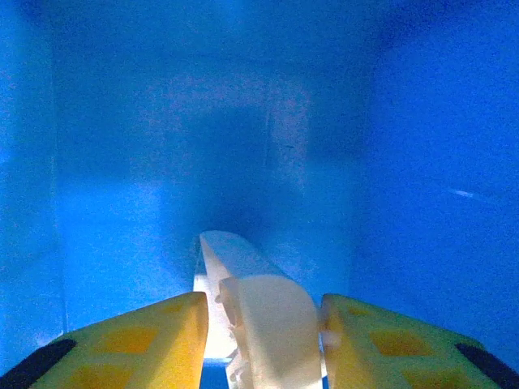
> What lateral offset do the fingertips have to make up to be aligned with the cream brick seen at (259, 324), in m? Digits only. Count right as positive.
-0.001
